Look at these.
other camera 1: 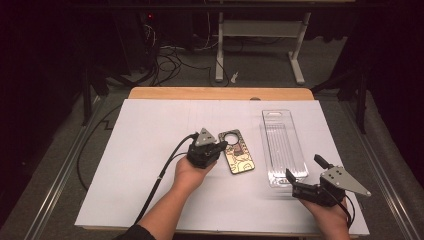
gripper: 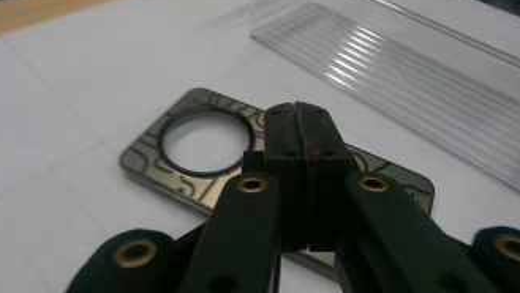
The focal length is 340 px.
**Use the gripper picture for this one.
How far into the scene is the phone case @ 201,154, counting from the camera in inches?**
About 8.2 inches.

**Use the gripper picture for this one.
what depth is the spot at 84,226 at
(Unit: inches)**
About 6.9 inches.

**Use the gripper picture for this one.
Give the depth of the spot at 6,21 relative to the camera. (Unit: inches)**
About 12.2 inches.

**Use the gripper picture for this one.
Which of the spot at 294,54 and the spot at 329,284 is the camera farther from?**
The spot at 294,54.

